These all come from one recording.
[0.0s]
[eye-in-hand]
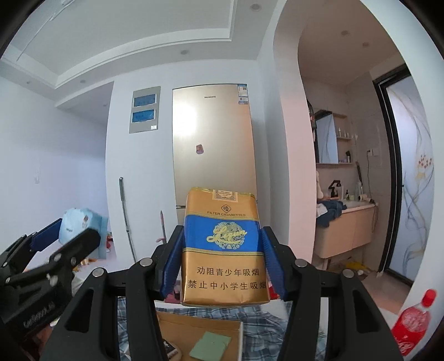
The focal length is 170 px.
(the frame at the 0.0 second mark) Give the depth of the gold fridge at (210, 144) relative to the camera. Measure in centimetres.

About 105.0 cm from the camera.

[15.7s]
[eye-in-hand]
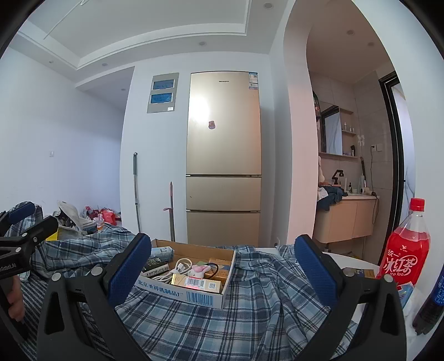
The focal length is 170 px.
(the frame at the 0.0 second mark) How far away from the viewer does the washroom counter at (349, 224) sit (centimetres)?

About 114.6 cm from the camera.

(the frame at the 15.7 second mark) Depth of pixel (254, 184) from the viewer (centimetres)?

115.3 cm, roughly.

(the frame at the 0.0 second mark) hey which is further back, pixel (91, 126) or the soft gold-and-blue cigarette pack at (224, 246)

The farther one is pixel (91, 126).

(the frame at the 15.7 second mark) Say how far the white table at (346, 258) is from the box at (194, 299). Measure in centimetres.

approx 45.4 cm

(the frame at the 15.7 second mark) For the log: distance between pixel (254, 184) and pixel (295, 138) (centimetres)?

50.2 cm or so.

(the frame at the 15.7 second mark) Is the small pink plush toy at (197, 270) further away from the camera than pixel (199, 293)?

Yes.

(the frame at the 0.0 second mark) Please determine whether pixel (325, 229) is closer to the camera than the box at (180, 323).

No.

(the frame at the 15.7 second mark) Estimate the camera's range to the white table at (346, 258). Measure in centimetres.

38.6 cm, roughly.

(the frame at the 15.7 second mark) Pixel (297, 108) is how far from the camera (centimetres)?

About 118.2 cm from the camera.

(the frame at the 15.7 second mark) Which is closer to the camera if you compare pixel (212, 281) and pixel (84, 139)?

Pixel (212, 281) sits closer.

